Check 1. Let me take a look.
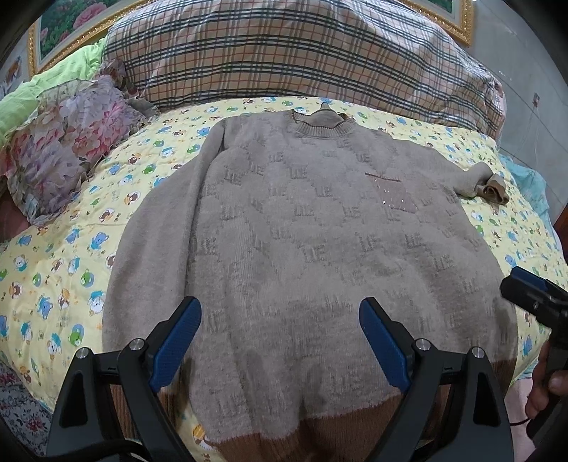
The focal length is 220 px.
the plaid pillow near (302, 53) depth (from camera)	15 in
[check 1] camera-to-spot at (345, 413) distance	5 in
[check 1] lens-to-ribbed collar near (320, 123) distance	14 in
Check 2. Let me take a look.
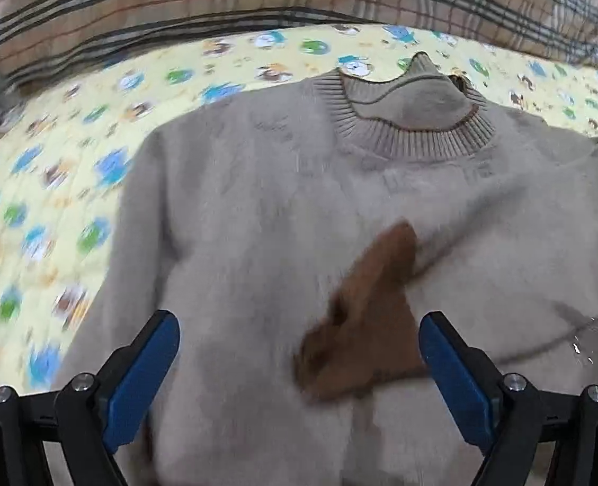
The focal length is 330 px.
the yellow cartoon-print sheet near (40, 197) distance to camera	8 in
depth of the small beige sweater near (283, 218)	7 in
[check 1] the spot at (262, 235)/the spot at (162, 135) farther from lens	the spot at (162, 135)
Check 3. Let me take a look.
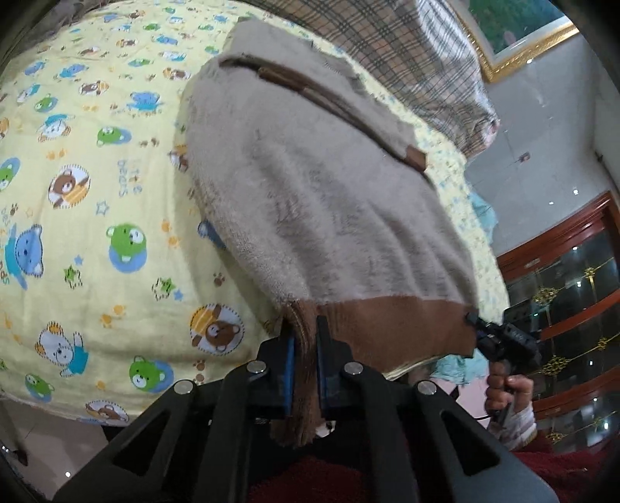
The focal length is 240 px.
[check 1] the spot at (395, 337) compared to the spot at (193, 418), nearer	the spot at (395, 337)
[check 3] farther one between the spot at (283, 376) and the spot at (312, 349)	the spot at (312, 349)
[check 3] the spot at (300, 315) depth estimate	4 in
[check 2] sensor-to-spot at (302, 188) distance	7 in
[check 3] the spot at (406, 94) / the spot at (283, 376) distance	33 in
